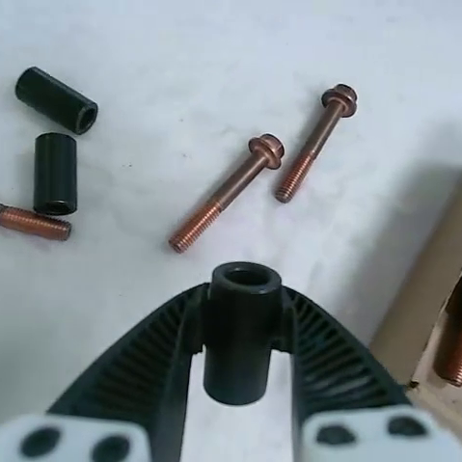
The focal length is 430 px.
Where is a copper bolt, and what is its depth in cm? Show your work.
Location: (339, 99)
Edges: (277, 186), (350, 87)
Apparent size = √((350 - 277)² + (186 - 87)²) = 123 px
True size ≈ 7.1 cm
Depth = focal length · true size / apparent size = 430 · 7.1 / 123 = 24.8 cm
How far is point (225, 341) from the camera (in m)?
0.12
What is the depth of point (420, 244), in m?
0.24
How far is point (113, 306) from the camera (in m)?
0.20
